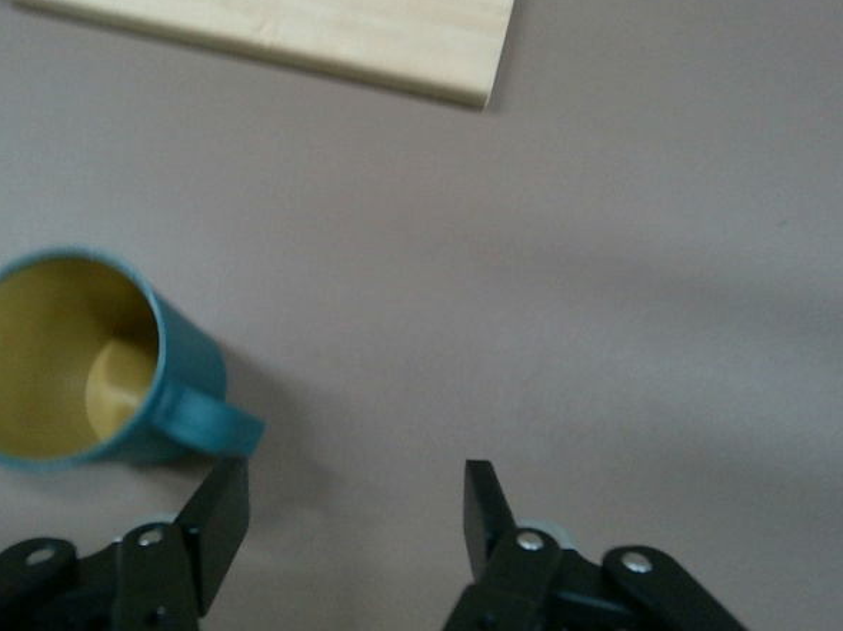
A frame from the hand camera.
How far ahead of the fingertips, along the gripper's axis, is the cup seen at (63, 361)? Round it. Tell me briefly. Still 10 cm.
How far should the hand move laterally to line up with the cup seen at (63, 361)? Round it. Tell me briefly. Something like 15 cm left.
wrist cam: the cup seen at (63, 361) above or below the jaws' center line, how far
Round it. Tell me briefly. 2 cm up relative to the gripper axis.
